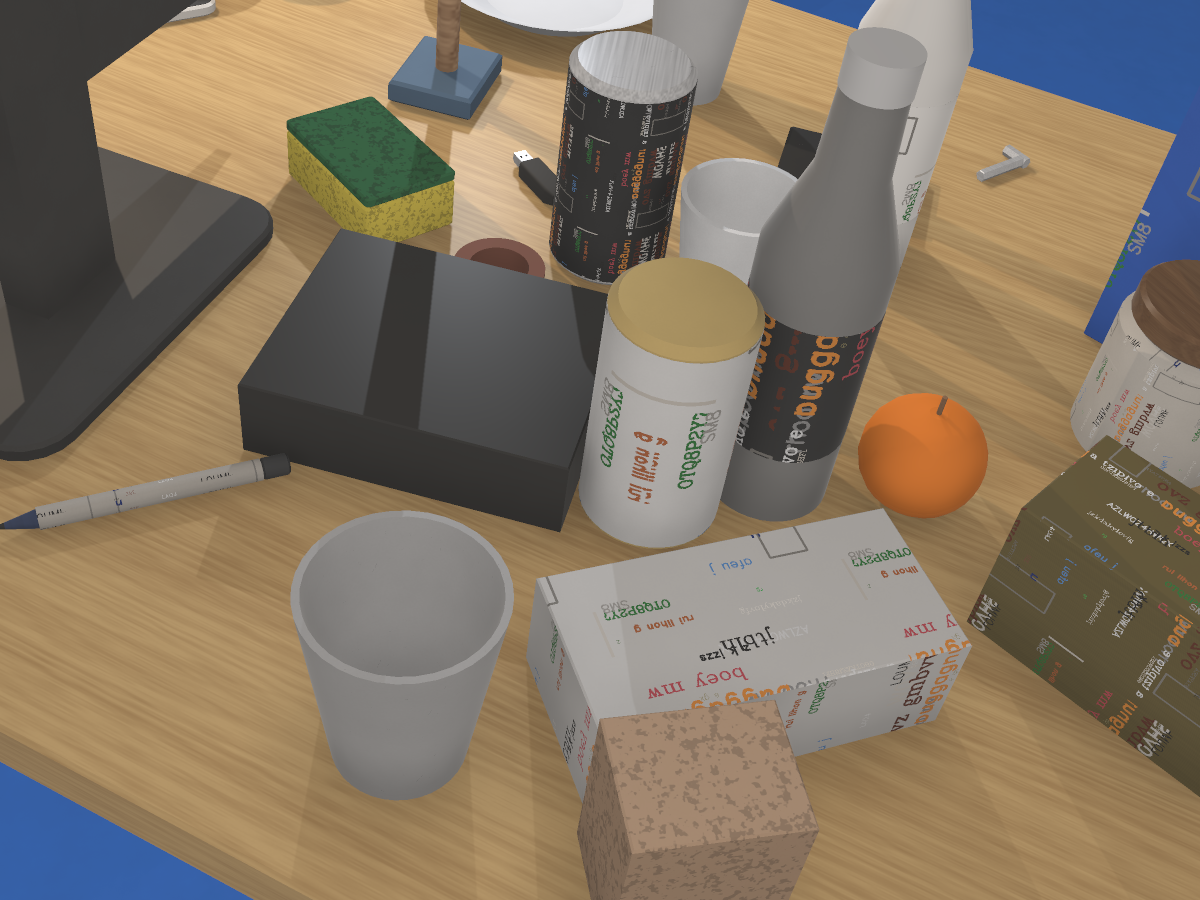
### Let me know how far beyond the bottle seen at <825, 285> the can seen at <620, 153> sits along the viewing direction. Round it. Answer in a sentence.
The can seen at <620, 153> is farther by 6in.

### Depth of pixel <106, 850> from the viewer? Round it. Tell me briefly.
Maybe 57in.

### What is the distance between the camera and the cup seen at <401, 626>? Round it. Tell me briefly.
About 22in from the camera.

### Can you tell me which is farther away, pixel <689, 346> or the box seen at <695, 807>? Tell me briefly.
Pixel <689, 346>, by depth.

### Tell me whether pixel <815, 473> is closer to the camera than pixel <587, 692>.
no

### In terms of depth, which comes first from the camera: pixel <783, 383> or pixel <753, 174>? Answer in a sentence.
Pixel <783, 383> is in front.

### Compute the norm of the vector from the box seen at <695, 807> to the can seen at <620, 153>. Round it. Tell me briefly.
Roughly 14in in a straight line.

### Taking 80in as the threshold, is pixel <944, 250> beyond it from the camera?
no

